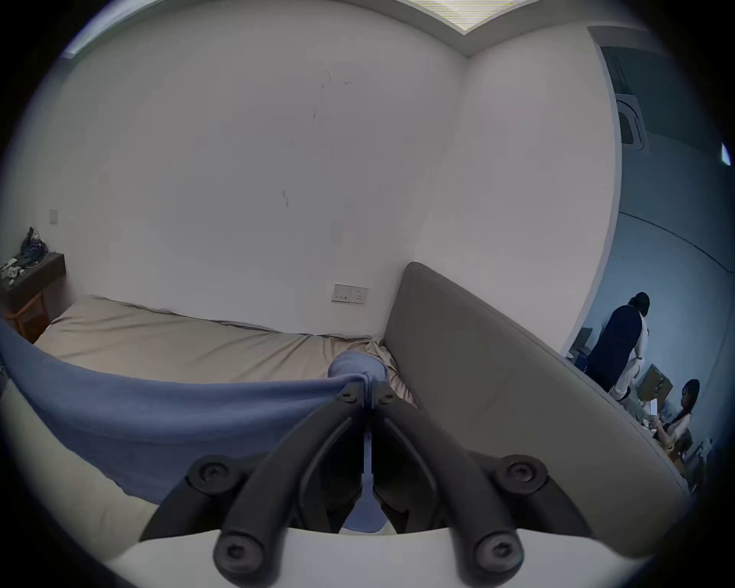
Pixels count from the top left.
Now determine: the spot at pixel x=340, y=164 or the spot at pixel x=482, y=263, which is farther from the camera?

It would be the spot at pixel x=340, y=164.

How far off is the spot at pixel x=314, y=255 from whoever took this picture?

974mm, roughly.

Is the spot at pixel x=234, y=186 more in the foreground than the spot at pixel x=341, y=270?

yes

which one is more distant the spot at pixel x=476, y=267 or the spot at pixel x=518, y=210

Farther: the spot at pixel x=476, y=267

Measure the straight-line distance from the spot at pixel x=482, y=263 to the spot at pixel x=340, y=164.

It's about 708mm.

